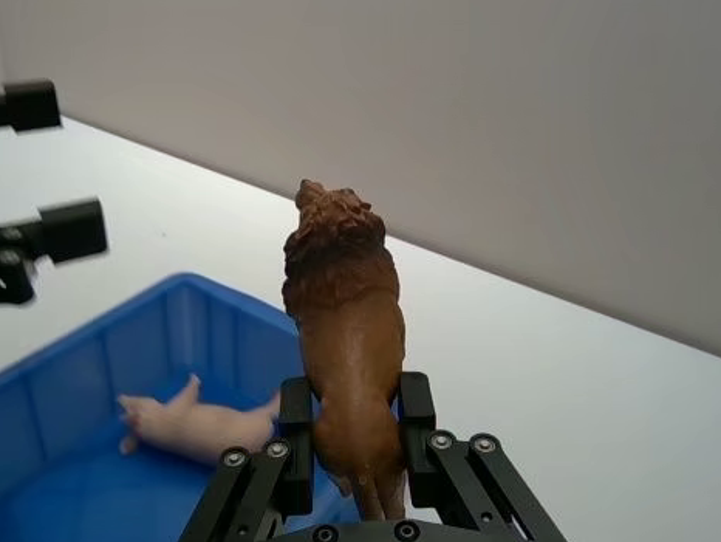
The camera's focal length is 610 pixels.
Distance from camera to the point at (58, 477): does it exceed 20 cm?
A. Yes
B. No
A. Yes
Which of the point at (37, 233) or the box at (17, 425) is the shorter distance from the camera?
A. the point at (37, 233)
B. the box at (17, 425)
A. the point at (37, 233)
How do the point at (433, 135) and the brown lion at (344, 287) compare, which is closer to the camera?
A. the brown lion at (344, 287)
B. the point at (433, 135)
A. the brown lion at (344, 287)
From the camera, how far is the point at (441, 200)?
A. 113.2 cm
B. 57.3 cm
B. 57.3 cm
